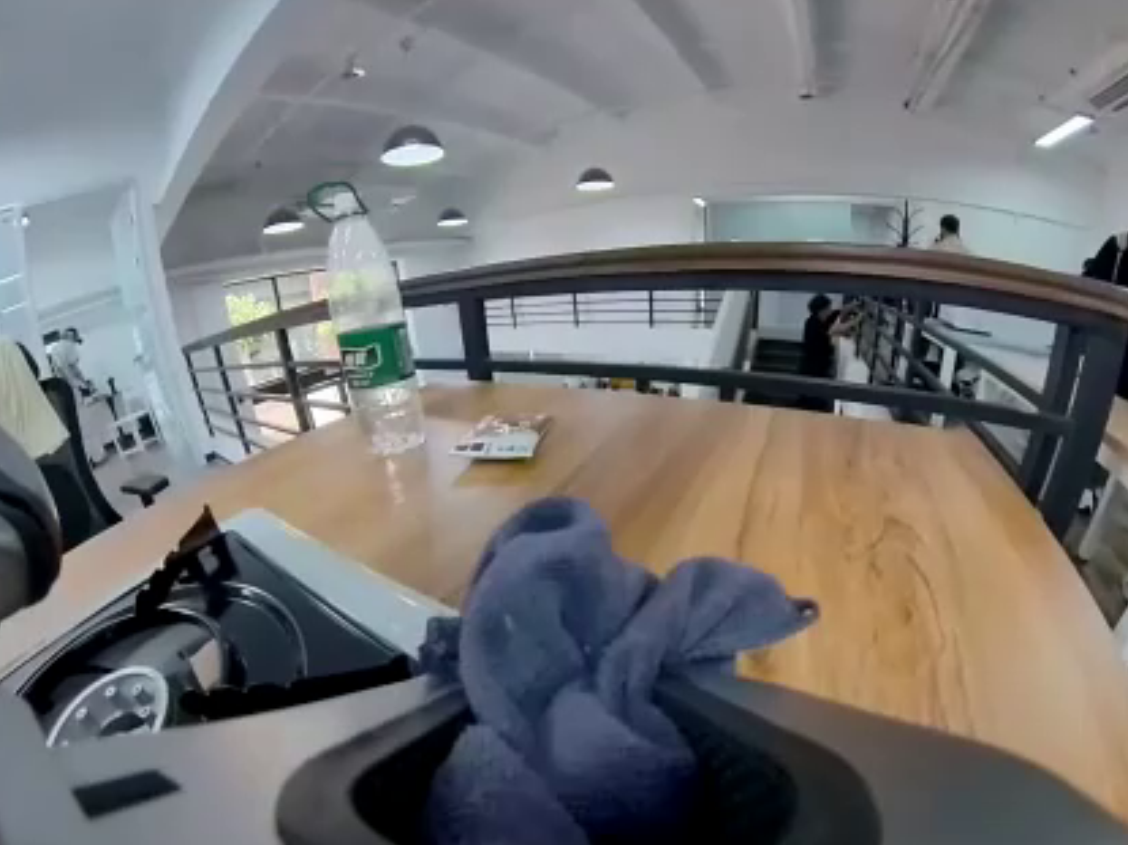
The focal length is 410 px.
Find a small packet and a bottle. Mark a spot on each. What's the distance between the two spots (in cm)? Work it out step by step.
Small packet: pixel (501, 436), depth ≈ 46.9 cm
Bottle: pixel (362, 292), depth ≈ 42.3 cm
Offset in the image plane ≈ 23.4 cm
Depth offset = 46.9 - 42.3 = 4.6 cm
Total distance = √(offset in the image plane² + depth offset²) = √(23.4² + 4.6²) = 23.8 cm
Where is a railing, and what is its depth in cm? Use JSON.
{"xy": [906, 286], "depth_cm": 49.6}
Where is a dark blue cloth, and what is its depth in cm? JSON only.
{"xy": [564, 642], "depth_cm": 8.5}
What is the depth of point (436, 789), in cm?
6.6
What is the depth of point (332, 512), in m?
0.377
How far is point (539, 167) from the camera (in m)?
5.154
